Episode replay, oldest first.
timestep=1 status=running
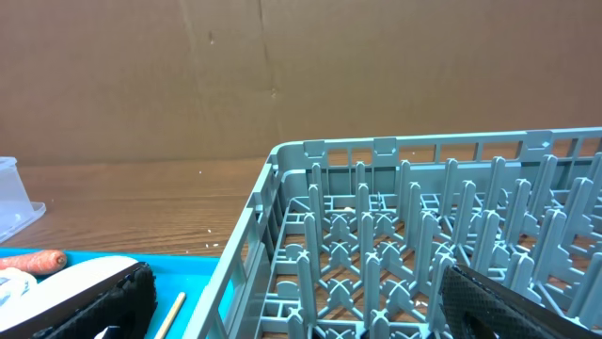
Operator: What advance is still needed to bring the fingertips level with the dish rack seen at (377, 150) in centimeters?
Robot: 31.2 centimeters or so.
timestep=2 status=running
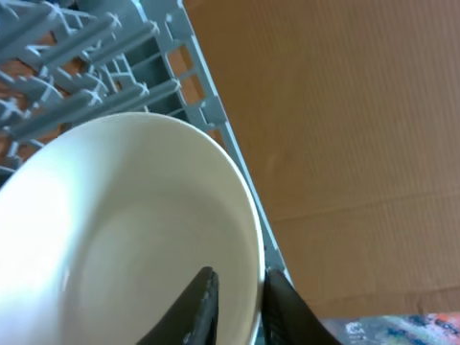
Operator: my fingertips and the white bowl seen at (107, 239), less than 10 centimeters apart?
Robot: yes
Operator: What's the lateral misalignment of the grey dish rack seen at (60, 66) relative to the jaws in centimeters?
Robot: 14.7 centimeters left, more or less.
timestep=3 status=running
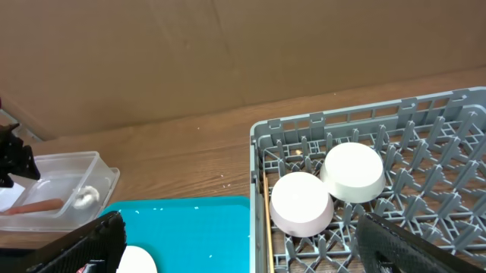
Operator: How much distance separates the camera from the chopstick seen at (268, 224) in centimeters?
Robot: 47.9 centimeters, roughly.
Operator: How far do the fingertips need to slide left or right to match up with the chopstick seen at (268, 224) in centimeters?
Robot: Probably 5.2 centimeters right.
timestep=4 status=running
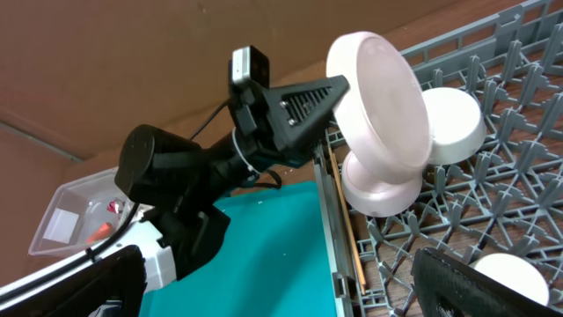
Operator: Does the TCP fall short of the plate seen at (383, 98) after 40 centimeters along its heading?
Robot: no
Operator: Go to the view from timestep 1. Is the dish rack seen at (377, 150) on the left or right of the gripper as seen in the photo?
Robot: The dish rack seen at (377, 150)? right.
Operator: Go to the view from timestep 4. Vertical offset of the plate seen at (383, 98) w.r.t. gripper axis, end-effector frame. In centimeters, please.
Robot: Move 0.5 centimeters up.
